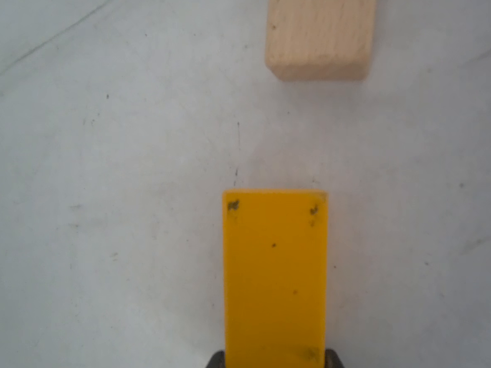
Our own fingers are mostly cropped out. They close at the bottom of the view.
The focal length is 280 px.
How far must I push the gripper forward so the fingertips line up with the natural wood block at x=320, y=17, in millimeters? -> Roughly 23 mm.
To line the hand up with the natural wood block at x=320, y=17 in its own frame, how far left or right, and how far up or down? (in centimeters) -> Move 1.1 cm right and 9.6 cm up.
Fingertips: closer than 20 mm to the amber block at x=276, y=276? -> No
